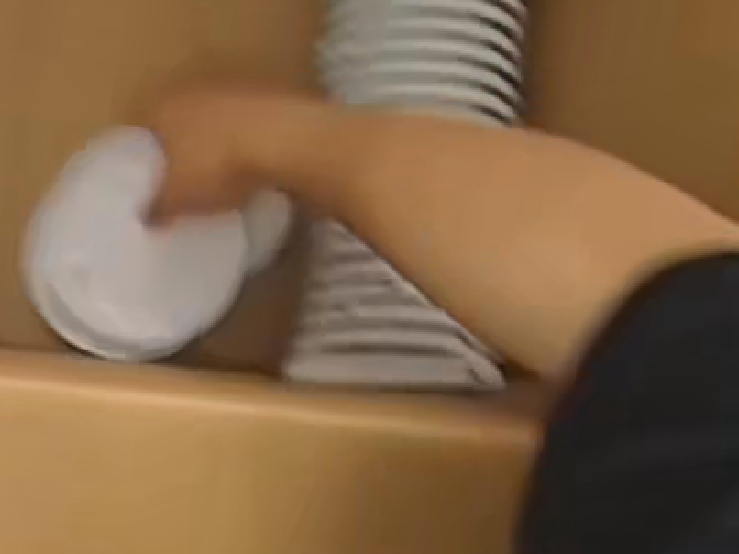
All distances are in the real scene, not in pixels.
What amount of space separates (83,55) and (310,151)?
244 mm

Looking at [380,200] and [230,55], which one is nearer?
[380,200]

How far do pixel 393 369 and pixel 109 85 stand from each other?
238 mm

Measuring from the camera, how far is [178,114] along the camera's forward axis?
1.869 ft

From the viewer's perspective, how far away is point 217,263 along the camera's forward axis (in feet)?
2.048

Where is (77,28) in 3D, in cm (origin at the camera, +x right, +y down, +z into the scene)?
(-17.3, -14.9, 66.0)

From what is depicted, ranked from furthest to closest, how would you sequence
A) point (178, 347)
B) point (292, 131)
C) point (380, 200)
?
point (178, 347) > point (292, 131) > point (380, 200)

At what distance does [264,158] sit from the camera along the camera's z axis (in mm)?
505

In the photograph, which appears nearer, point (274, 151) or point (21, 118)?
point (274, 151)

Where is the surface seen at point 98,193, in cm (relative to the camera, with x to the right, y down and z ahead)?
(-15.3, -4.7, 62.9)

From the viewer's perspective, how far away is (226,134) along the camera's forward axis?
52.7cm

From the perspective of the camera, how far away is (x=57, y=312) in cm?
63.9

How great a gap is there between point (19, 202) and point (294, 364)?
18.8cm

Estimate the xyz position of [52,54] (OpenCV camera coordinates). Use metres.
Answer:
(-0.188, -0.134, 0.656)

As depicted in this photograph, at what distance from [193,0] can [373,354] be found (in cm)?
23.7

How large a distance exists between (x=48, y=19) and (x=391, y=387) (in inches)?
11.76

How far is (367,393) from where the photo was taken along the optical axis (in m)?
0.592

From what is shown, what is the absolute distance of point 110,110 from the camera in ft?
2.154

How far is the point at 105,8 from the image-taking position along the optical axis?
2.175 feet

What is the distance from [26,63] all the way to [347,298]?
240mm

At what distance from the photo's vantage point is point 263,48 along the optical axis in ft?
2.153

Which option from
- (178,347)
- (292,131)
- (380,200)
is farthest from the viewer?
(178,347)
